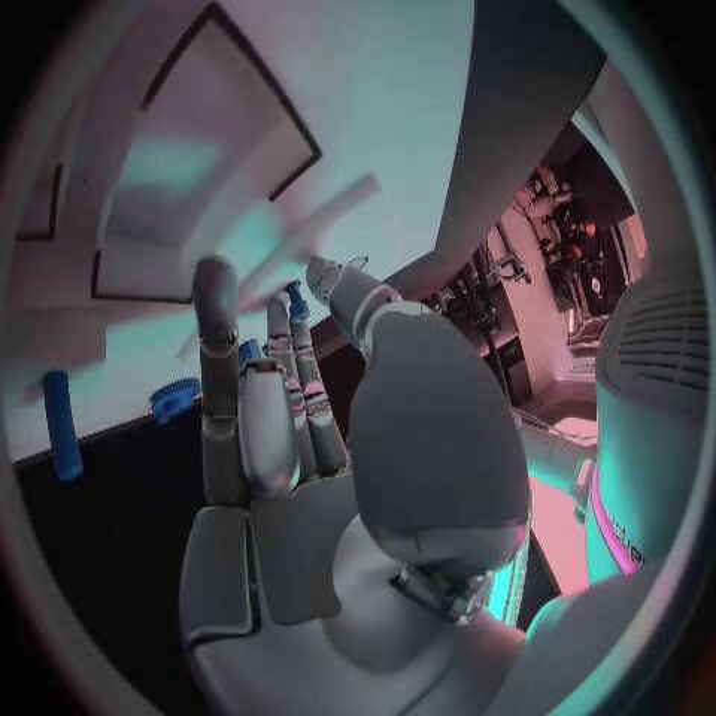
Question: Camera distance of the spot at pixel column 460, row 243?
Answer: about 25.9 centimetres

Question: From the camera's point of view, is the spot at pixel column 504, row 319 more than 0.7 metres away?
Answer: yep

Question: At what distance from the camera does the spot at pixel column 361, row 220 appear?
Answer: about 10.7 centimetres

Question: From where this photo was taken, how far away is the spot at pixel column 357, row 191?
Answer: about 8.7 centimetres

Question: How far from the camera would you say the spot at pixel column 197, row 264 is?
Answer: about 5.4 centimetres

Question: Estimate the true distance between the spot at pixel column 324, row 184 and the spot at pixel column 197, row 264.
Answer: about 5.8 centimetres

